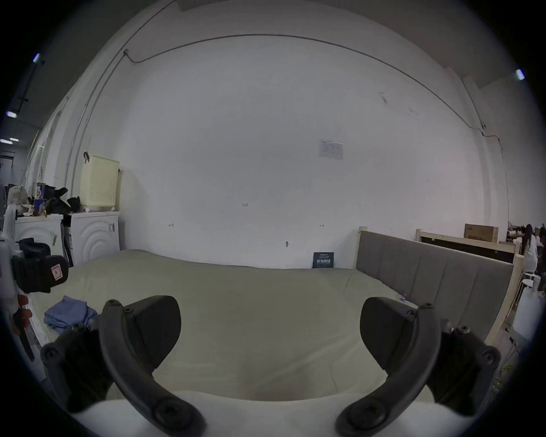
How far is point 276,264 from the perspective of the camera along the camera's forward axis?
1.233 metres

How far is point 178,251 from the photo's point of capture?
1.207 m

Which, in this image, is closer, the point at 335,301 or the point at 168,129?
the point at 335,301

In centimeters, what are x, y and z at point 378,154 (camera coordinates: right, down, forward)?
(99.0, -60.3, 123.1)

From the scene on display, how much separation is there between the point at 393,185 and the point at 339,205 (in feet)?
2.128

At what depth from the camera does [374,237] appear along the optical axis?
974mm

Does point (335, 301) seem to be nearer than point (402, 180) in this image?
Yes

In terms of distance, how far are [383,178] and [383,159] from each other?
0.189 m

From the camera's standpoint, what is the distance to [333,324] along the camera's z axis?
50.2 cm

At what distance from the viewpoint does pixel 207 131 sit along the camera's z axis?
1186 millimetres

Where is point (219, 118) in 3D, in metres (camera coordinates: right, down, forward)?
(-0.462, -0.873, 1.184)

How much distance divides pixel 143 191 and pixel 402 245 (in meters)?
2.012

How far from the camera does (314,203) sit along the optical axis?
1230mm

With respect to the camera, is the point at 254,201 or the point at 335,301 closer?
the point at 335,301

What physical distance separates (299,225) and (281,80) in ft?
4.514

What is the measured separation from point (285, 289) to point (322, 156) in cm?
103.4

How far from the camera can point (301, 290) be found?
809mm

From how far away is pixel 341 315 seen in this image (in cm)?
55.7

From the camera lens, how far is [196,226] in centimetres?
120.9

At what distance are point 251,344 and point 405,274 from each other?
77.5cm

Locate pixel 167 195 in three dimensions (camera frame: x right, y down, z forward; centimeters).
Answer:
(-90.8, -19.9, 119.6)
